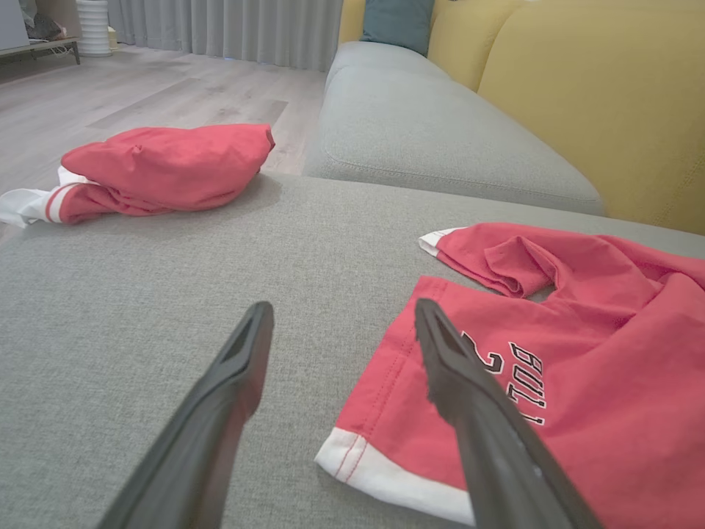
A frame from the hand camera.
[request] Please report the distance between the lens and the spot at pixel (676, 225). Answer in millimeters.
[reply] 619 millimeters
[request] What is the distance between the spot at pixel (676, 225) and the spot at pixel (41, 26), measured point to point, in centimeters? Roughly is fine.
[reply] 319 centimeters
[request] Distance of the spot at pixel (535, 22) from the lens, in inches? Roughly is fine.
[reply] 45 inches
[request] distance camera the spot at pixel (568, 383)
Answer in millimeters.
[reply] 206 millimeters
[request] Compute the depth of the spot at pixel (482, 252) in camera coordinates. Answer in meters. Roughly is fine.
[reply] 0.31 meters
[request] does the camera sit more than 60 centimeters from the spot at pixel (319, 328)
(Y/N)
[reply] N
